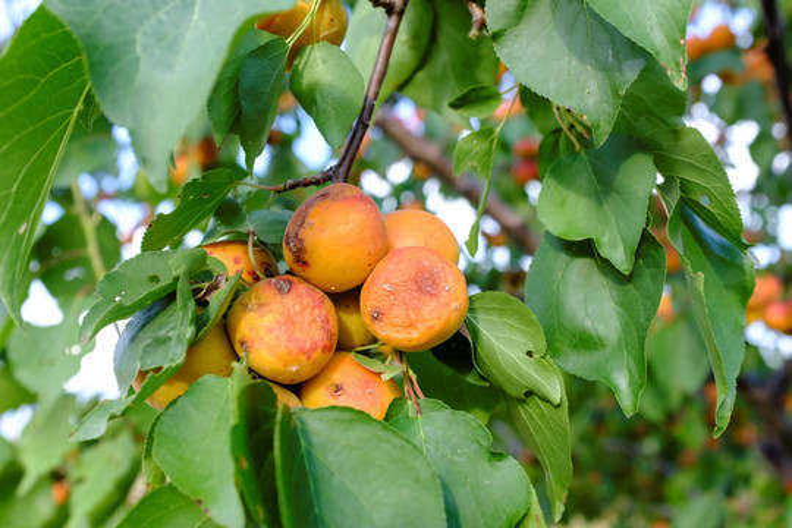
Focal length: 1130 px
Please tell me the depth of the green leaf at x=715, y=299 as seen from the camera. Tell me briefly.
Answer:
Its depth is about 47.4cm.
Looking at this photo, is pixel x=191, y=446 or the cluster of apricot at x=333, y=301 farther from where the picture was taken? Tell me briefly.
Answer:
Probably the cluster of apricot at x=333, y=301.
how far away is the yellow apricot at x=283, y=329 from the camera in this shot
Tell me briefly.
Answer:
It's 38.9cm away.
